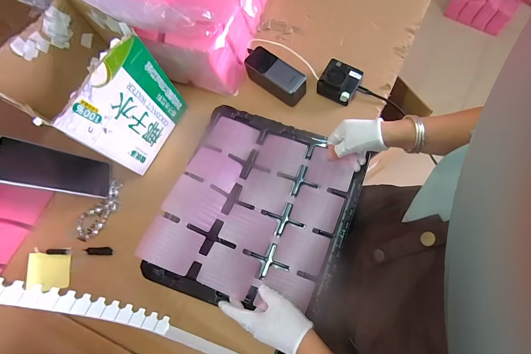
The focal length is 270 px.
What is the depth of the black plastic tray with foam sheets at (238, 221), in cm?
49.9
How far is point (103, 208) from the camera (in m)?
0.527
